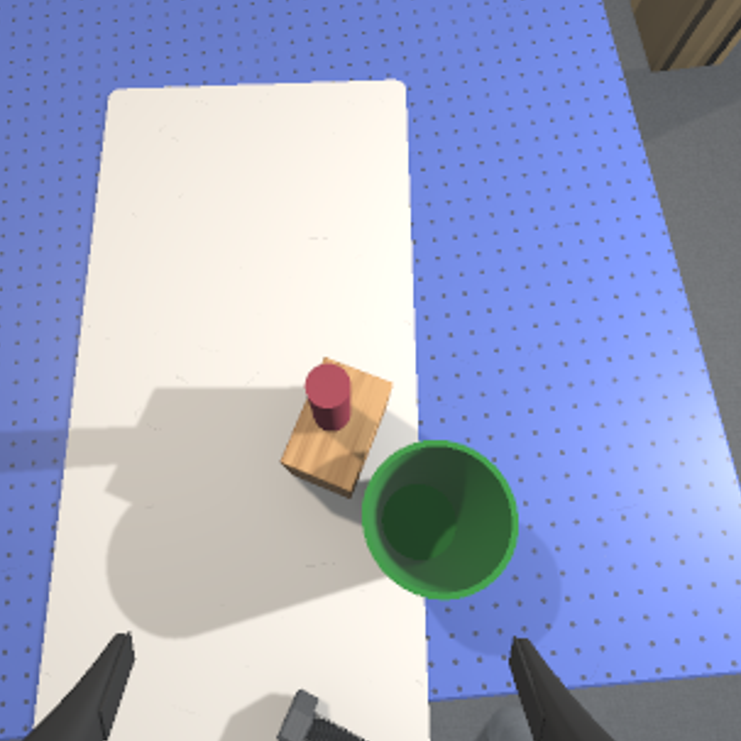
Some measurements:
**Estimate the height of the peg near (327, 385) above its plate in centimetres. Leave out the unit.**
6.0

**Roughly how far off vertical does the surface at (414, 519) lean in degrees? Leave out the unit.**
90

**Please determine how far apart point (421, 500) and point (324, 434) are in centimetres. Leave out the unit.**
9.1

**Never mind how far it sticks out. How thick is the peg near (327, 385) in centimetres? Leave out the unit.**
1.9

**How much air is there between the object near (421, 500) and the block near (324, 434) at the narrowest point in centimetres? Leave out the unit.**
0.9

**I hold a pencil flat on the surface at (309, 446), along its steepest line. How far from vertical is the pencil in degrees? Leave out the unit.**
90

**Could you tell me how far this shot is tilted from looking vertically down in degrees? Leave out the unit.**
15

